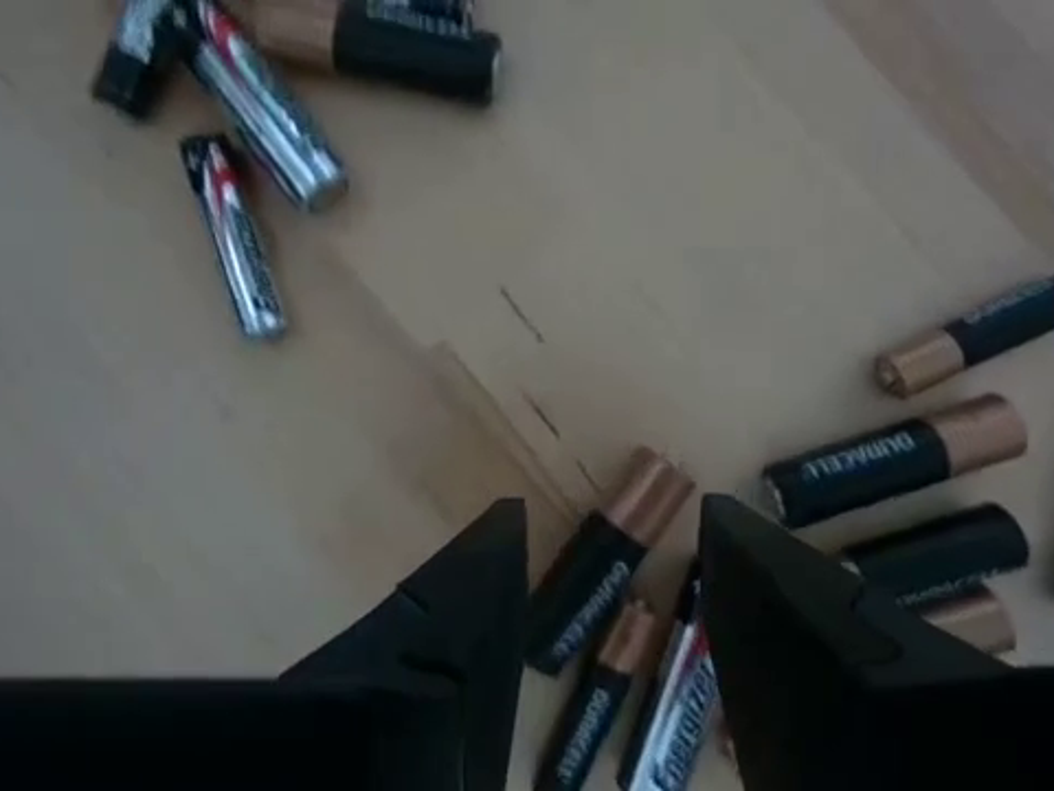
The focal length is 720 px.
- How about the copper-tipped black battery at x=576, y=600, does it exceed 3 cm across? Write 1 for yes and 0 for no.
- 0
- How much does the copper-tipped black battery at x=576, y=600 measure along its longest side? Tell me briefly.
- 4.9 cm.
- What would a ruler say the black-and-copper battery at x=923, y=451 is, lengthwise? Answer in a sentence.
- It's about 5.2 cm long.
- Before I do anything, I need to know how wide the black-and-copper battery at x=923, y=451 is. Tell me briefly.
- 1.3 cm
